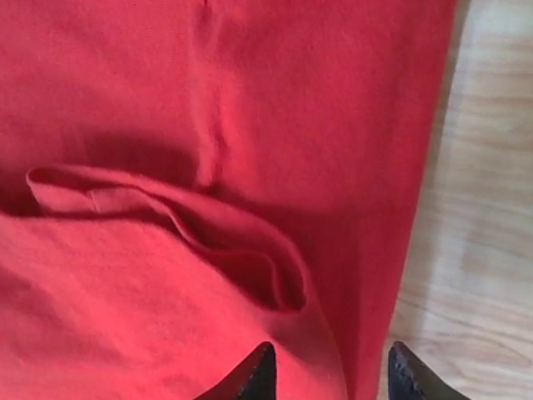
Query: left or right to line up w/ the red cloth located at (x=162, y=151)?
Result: left
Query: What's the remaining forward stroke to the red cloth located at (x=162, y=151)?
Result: 55 mm
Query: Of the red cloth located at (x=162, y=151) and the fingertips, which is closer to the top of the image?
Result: the red cloth located at (x=162, y=151)
